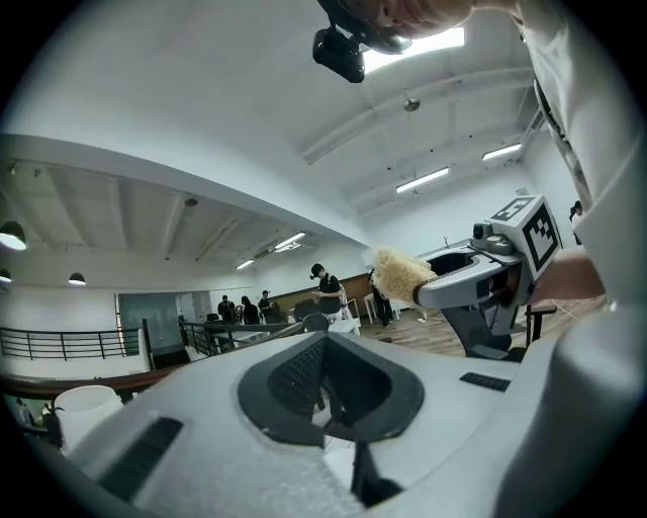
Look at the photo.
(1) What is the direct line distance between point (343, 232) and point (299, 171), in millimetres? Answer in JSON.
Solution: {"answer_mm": 1126}
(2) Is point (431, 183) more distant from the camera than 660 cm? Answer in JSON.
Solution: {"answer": false}
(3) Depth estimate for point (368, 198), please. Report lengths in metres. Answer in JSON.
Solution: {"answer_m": 3.315}
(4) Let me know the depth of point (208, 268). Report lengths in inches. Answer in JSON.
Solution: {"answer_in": 140.3}
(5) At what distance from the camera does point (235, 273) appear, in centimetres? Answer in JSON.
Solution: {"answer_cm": 412.4}
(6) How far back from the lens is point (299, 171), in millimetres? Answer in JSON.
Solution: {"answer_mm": 1732}
